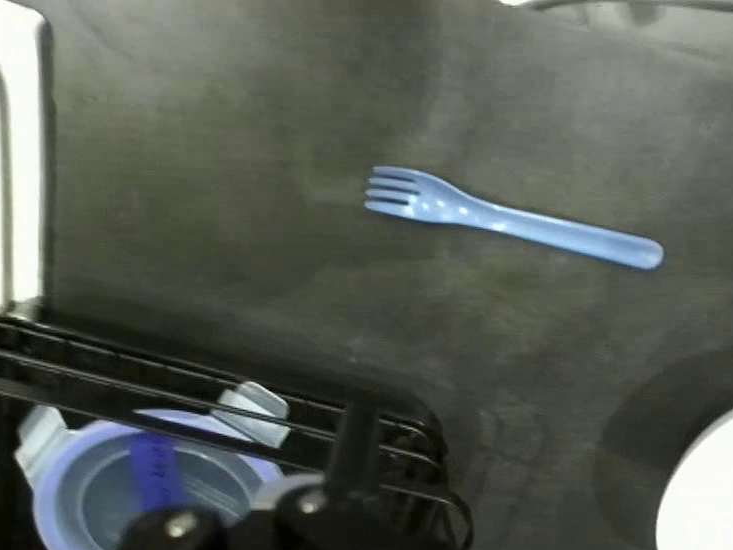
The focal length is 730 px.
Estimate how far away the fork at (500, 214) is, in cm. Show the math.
True size ≈ 17.4 cm
Endpoints: (368, 184), (663, 252)
Apparent size = sqrt((663 - 368)^2 + (252 - 184)^2) = 303 px
Distance = focal length * true size / apparent size = 730 * 17.4 / 303 = 41.9 cm
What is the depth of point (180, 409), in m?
0.405
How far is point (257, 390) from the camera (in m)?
0.417
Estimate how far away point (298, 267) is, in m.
0.433
